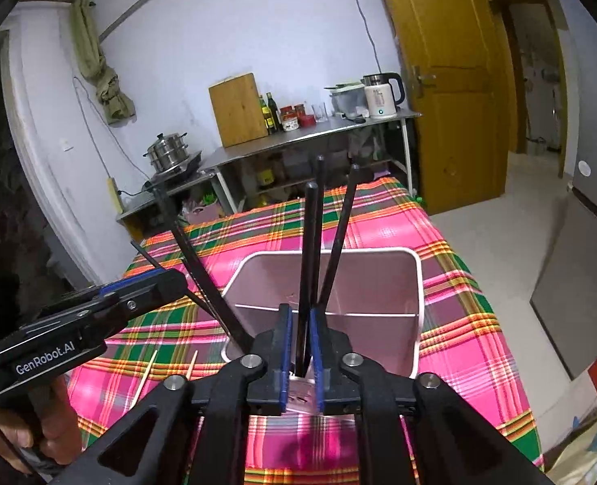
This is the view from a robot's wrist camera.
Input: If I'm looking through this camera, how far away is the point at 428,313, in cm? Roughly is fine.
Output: Around 26 cm
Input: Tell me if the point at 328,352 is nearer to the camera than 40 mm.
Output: No
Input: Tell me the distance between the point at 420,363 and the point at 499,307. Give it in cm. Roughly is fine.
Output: Around 106 cm
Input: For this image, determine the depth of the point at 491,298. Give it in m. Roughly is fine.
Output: Around 0.92 m
